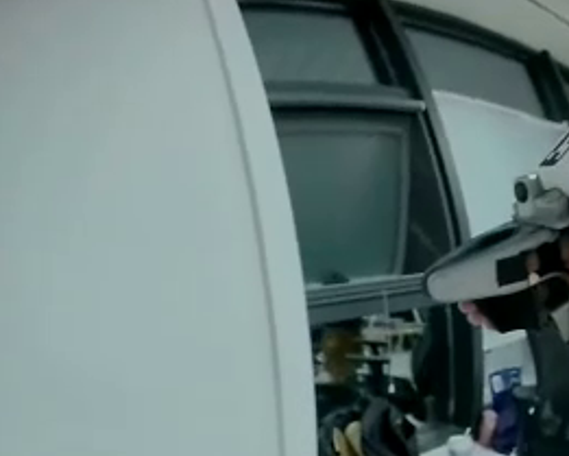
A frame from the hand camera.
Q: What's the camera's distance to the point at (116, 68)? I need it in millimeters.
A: 920 mm
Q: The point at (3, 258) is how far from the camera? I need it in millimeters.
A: 658 mm
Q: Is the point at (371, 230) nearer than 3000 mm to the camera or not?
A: yes
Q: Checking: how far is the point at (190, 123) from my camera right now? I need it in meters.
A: 0.96 m
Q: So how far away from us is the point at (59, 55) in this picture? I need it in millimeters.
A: 867 mm
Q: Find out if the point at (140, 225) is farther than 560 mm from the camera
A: yes
